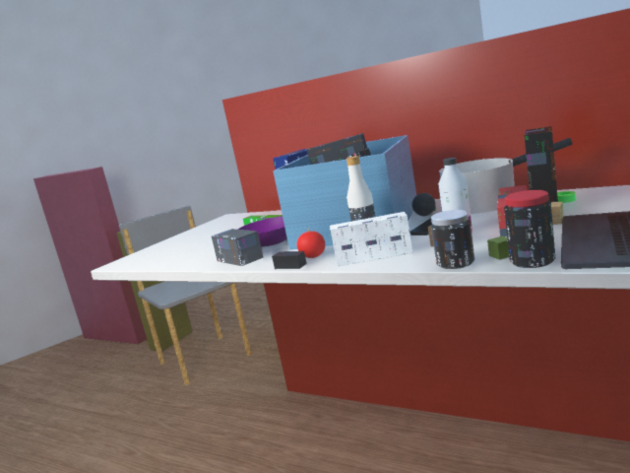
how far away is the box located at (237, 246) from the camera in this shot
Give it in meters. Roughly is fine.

Depth: 1.4 m.

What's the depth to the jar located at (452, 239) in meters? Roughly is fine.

Estimated at 1.1 m.

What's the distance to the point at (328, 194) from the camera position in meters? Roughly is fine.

1.4 m or so.

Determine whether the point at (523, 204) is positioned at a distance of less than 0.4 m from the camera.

No

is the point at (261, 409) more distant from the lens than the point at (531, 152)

Yes

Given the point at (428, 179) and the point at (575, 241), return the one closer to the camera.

The nearer one is the point at (575, 241).

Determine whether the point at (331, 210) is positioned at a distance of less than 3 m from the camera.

Yes

